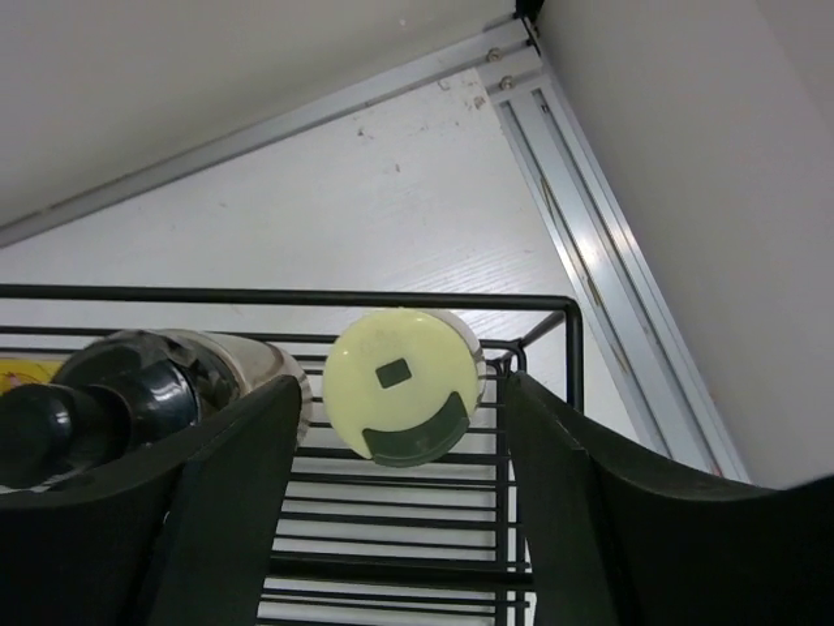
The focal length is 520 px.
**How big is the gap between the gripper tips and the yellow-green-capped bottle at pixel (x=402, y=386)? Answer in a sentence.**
The separation between the fingertips and the yellow-green-capped bottle at pixel (x=402, y=386) measures 0.4 cm.

